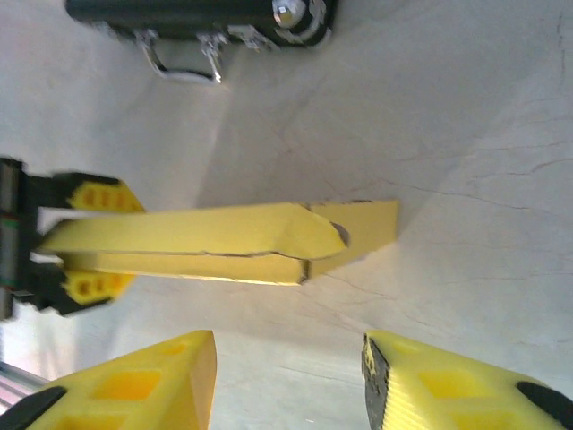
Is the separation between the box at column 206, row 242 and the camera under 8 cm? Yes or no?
no
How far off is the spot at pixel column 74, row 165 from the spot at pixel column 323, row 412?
44.1 cm
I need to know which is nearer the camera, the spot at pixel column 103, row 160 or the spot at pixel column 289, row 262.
the spot at pixel column 289, row 262
